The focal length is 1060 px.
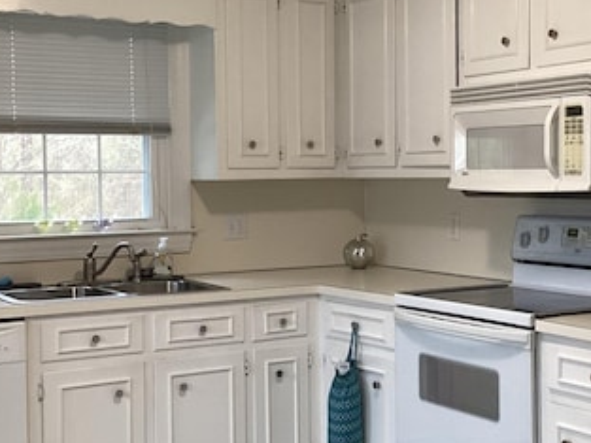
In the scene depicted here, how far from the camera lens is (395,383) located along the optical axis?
3.81 meters

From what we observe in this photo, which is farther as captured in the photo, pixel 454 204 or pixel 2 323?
pixel 454 204

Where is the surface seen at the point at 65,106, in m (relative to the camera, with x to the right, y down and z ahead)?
(-0.94, -0.47, 4.48)

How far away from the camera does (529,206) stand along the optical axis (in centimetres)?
408

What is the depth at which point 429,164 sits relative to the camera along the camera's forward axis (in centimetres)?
422

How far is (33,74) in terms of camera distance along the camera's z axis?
14.4 ft

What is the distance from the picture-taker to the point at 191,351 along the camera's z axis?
13.2ft

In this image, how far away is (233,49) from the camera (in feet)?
14.8

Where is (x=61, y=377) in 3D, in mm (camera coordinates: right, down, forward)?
(-813, 547, 3817)

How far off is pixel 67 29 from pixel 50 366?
1.46 meters

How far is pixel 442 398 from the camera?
3.50 metres

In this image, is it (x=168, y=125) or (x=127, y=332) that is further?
(x=168, y=125)

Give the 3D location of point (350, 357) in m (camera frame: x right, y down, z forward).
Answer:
(0.21, 0.52, 4.06)

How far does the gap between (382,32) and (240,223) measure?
1.08 meters

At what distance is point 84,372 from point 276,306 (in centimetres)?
78

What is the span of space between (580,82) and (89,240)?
2.17m

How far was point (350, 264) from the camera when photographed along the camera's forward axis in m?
4.84

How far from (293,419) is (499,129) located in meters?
1.44

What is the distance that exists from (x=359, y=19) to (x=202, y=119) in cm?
81

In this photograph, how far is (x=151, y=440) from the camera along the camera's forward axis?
3.98 metres

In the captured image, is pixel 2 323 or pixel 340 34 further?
pixel 340 34
